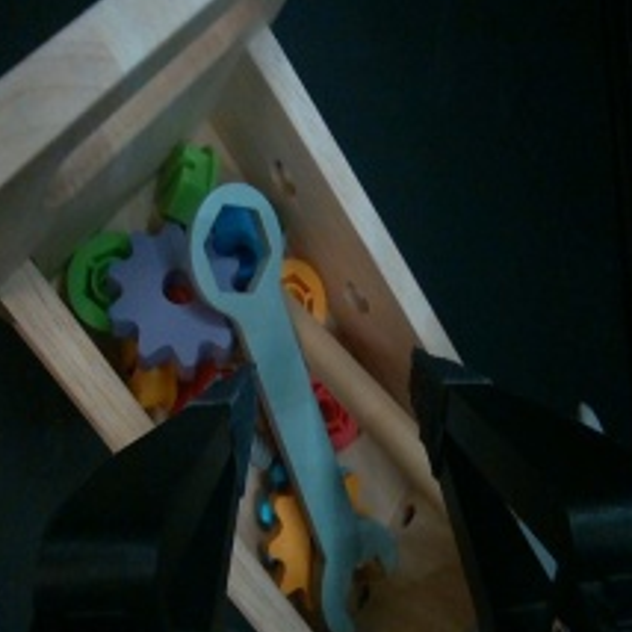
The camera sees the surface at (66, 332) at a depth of 5.8 in.
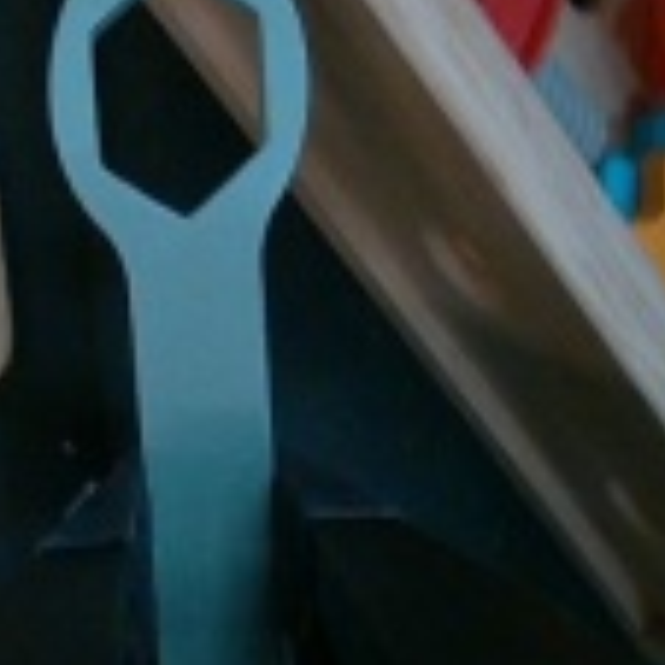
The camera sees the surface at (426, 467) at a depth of 8.6 in.
